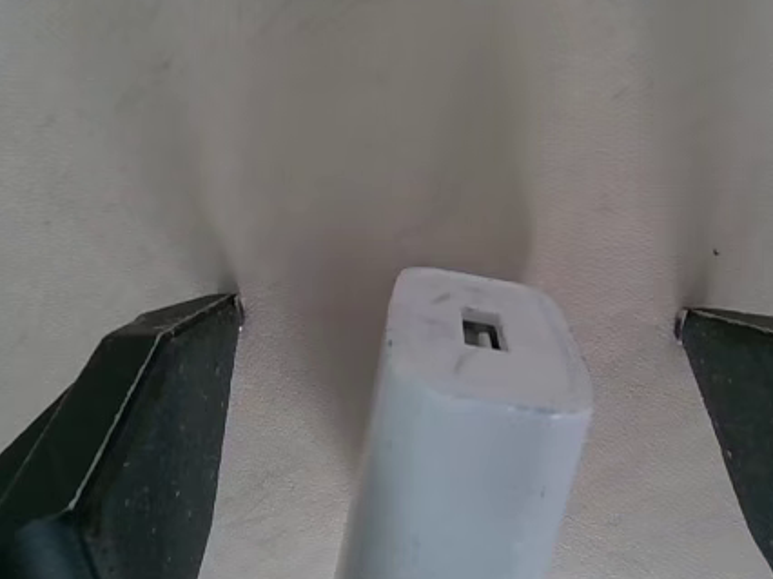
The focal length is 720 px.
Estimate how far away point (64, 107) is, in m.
0.10
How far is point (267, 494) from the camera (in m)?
0.11
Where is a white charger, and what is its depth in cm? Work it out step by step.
Location: (483, 398)
Edges: (365, 453), (568, 491)
Apparent span = sqrt((568 - 365)^2 + (491 - 453)^2) = 207 px
Actual span ≈ 2.2 cm
Depth = focal length * actual span / apparent span = 720 * 2.2 / 207 = 7.7 cm
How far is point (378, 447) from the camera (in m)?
0.08
